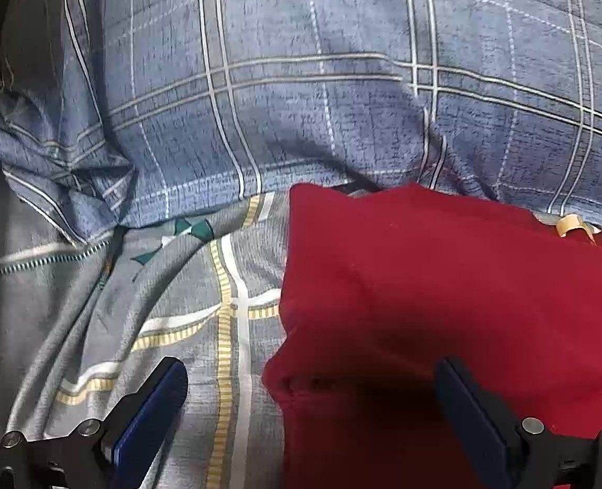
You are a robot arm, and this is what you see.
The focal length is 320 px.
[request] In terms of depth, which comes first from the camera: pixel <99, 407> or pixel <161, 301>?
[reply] pixel <99, 407>
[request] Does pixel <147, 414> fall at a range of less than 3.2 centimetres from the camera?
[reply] no
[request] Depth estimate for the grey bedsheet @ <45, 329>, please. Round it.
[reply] about 18 centimetres
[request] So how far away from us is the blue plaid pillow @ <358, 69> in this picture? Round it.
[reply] about 20 centimetres
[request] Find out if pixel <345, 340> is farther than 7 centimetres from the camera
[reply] yes
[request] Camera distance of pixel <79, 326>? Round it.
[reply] about 18 centimetres
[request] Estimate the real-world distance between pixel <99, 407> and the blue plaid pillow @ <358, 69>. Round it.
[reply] about 27 centimetres
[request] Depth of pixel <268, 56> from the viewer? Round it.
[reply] about 20 centimetres
